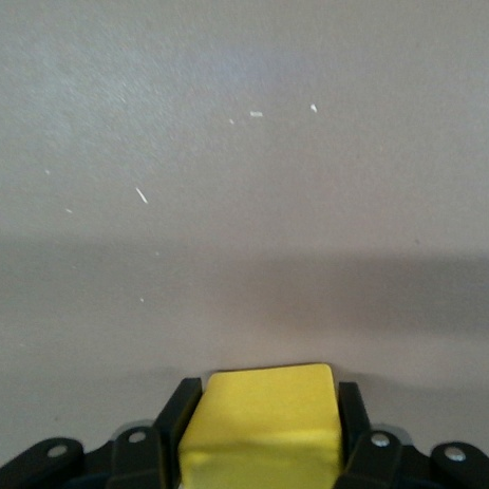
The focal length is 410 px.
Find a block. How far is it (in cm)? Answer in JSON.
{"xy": [262, 432], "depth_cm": 12.5}
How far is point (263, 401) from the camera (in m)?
0.142
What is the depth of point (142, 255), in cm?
15.7
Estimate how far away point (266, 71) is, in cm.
14.4
